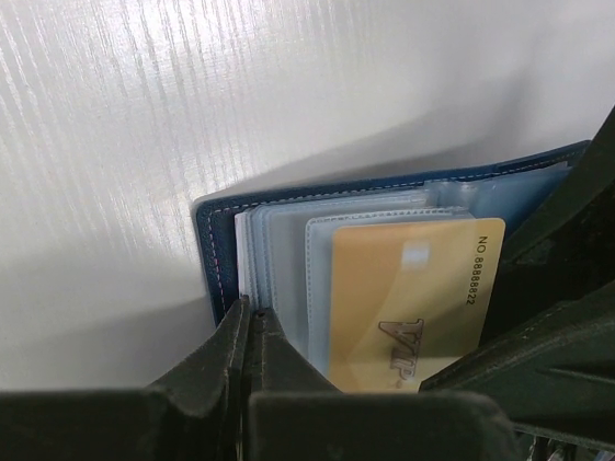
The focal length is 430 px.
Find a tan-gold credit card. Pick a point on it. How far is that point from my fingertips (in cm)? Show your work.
Where the fingertips would meet: pixel (258, 316), depth ≈ 14.9 cm
Tan-gold credit card: pixel (411, 281), depth ≈ 13.4 cm
Forward = object depth − fingertip depth = 13.4 − 14.9 = -1.5 cm
Right of the fingertips ≈ 4.8 cm
Down from the fingertips ≈ -1.3 cm
Distance = √(forward² + right² + down²) = √((-1.5)² + 4.8² + (-1.3)²) = 5.2 cm
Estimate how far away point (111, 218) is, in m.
0.122
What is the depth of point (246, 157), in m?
0.138
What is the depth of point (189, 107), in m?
0.124
